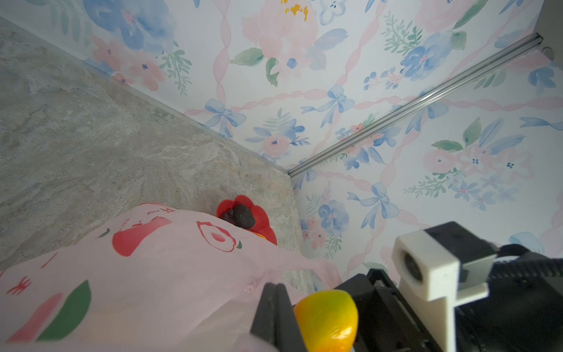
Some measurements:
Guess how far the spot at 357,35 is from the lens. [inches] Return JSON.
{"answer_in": 21.0}
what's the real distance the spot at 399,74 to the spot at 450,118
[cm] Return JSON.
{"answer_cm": 25.6}
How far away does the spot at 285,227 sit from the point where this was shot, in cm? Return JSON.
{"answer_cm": 82.2}
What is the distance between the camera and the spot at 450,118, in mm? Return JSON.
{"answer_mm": 721}
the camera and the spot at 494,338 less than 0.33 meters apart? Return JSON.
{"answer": true}
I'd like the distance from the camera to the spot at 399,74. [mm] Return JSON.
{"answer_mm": 670}
